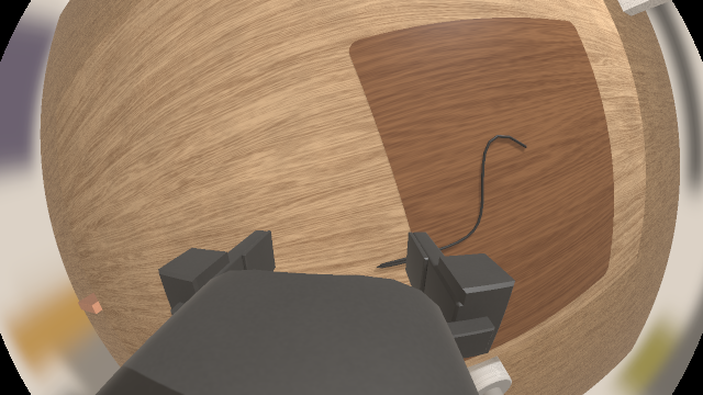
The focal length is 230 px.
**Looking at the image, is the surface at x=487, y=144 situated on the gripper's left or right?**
right

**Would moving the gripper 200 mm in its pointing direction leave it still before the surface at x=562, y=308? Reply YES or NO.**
NO

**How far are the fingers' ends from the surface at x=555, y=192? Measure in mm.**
281

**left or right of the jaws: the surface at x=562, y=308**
right

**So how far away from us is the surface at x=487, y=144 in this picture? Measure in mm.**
208

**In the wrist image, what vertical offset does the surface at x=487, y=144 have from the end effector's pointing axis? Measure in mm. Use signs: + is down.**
-61

